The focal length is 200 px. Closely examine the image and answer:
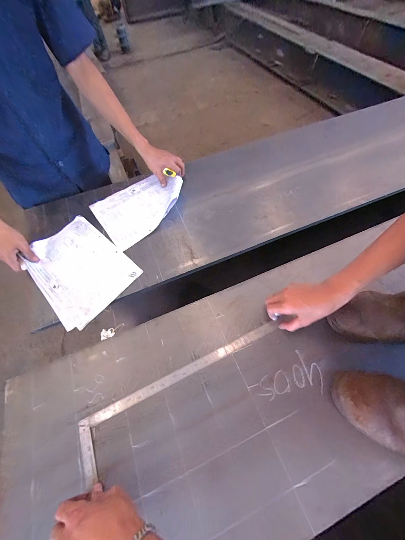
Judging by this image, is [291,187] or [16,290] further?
[16,290]

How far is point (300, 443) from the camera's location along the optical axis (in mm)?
354

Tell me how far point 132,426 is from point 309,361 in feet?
1.25

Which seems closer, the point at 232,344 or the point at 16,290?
the point at 232,344

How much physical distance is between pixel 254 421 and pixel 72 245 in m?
0.64

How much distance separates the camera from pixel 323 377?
15.77 inches

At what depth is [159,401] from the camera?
1.281 ft

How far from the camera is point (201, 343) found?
44.4 centimetres

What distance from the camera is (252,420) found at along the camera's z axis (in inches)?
14.62

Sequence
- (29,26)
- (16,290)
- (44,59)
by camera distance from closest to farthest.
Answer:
1. (29,26)
2. (44,59)
3. (16,290)

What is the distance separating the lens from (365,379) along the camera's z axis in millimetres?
354

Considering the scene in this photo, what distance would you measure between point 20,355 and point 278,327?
1451mm

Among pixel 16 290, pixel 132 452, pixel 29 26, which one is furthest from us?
pixel 16 290

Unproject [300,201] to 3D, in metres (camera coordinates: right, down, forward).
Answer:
(0.320, -0.225, 0.639)

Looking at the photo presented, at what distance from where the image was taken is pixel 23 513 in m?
0.33

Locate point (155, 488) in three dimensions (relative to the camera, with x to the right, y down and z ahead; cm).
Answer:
(-8.0, 37.3, 33.3)

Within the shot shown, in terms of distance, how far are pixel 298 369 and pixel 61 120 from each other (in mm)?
938

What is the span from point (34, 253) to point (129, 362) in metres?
0.43

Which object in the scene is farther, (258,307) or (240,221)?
(240,221)

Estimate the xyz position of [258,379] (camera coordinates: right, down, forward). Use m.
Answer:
(0.115, 0.226, 0.403)

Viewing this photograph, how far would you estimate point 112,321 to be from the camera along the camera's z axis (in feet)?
2.78

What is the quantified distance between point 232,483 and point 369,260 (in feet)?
1.49

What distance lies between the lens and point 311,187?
659mm
